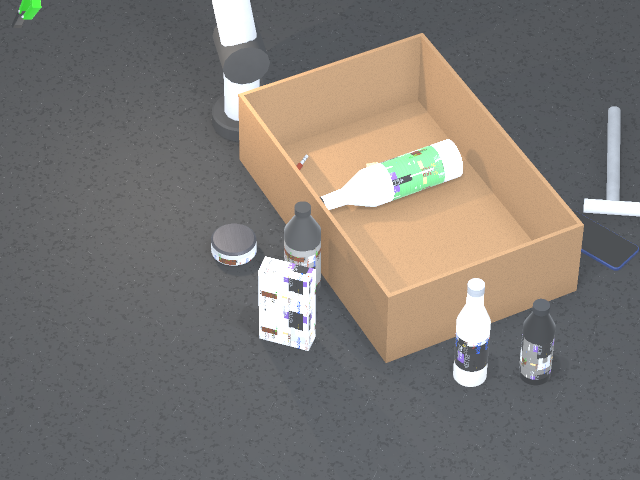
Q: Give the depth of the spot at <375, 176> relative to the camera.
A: 4.65 m
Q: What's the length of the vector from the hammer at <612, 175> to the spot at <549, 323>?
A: 0.54 m
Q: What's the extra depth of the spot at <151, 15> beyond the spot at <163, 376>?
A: 0.71 m
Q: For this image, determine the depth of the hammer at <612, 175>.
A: 4.73 m
